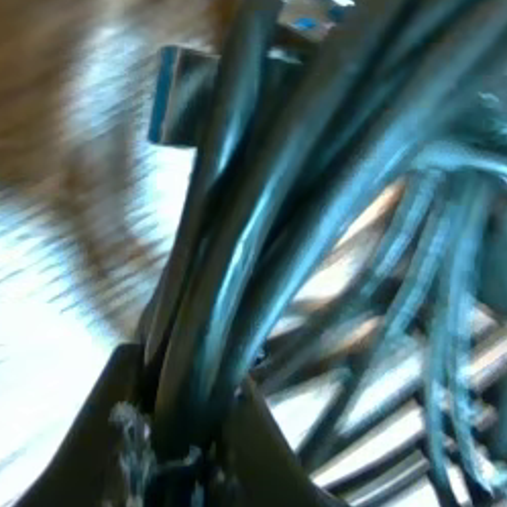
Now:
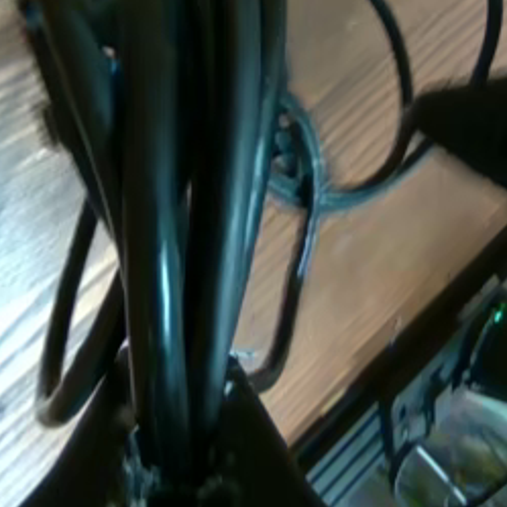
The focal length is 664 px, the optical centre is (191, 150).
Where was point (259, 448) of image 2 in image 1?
on the gripper
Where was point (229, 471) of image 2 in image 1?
on the gripper
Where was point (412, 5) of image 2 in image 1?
out of view
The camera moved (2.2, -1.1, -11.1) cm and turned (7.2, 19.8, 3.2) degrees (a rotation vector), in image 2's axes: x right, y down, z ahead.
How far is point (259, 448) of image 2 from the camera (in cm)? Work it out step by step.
Match in image 1: it moves with the camera, so can't triangulate
Depth ≈ 6.5 cm
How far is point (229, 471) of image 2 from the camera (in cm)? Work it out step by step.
Match in image 1: it moves with the camera, so can't triangulate
Depth ≈ 6.2 cm
